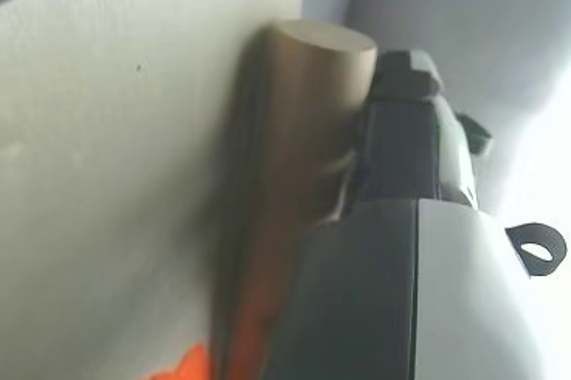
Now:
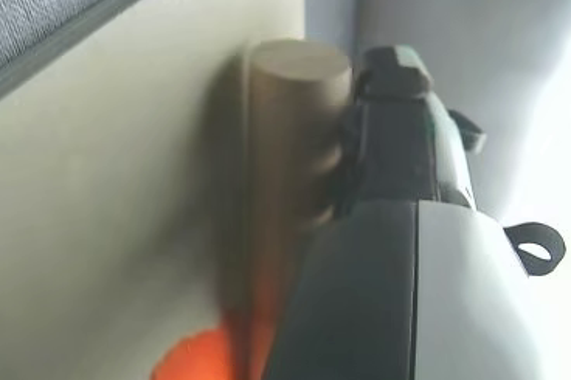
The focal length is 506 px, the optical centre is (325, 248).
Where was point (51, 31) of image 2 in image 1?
out of view
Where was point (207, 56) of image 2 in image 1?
[196, 44]
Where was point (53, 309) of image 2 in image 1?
out of view
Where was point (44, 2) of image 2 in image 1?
out of view
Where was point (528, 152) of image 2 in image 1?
[510, 191]
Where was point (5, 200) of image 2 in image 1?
out of view
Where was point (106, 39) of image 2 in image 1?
out of view
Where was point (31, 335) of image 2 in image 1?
out of view
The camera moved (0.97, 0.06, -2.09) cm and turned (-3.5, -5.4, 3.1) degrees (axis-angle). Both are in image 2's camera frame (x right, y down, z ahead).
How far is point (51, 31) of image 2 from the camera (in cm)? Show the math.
In image 1: out of view, so can't triangulate
Depth: about 8.4 cm
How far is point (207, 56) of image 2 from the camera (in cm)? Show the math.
In image 1: (196, 44)
Lens distortion: small
Corrected for the turn = (196, 44) rotated by (3.5, 5.4, -3.1) degrees = (231, 18)
Parallax in y = 18 - 56 = -38 px
Pixels from centre = 18 - 248 = -230 px
Depth = (focal length * move down - pixels from centre * move ahead) / parallax = (506 * 0.06 - (-230) * (-2.09)) / (-38) = (30.36 - 480.7) / (-38) = -450.34 / (-38) = 11.9 cm
